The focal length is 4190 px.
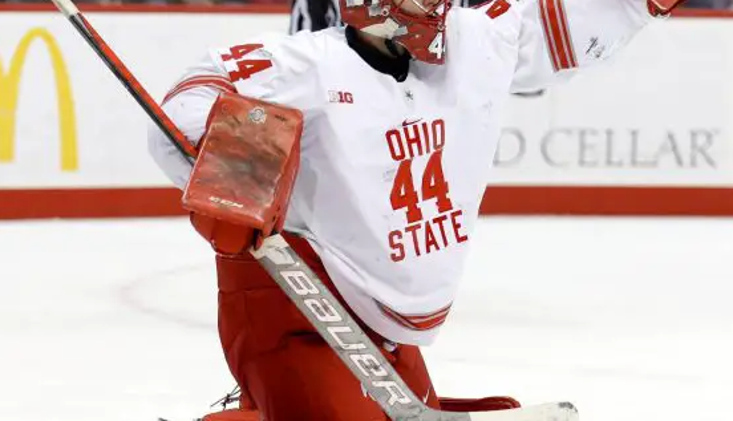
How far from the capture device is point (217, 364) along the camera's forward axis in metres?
9.71

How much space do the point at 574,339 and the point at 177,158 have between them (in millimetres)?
4572

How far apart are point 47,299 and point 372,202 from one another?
561 cm

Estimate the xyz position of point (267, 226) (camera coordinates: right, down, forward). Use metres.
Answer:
(-0.13, 0.02, 5.66)

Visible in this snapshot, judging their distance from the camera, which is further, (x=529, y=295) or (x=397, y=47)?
(x=529, y=295)

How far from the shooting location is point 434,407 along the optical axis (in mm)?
6507

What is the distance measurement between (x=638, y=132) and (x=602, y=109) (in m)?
0.20

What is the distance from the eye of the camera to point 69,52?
51.5ft

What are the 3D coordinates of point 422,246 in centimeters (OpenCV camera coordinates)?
(8, 5, 630)

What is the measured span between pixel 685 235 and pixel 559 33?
28.8ft

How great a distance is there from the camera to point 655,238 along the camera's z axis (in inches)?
595

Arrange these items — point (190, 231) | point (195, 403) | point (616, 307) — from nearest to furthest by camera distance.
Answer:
point (195, 403) → point (616, 307) → point (190, 231)

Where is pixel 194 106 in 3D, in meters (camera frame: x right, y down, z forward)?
(-0.25, -0.15, 6.06)

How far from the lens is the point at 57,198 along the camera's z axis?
15.8 meters

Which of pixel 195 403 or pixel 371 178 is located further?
pixel 195 403

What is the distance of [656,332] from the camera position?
1078 cm

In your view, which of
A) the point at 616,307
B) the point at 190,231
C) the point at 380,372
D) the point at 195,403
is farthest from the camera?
the point at 190,231

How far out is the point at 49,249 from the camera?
46.0 ft

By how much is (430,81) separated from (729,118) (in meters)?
10.5

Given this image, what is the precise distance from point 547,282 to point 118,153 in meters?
3.57

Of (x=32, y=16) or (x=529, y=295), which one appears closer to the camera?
(x=529, y=295)

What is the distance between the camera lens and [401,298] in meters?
6.31

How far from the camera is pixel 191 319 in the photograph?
11.1 m
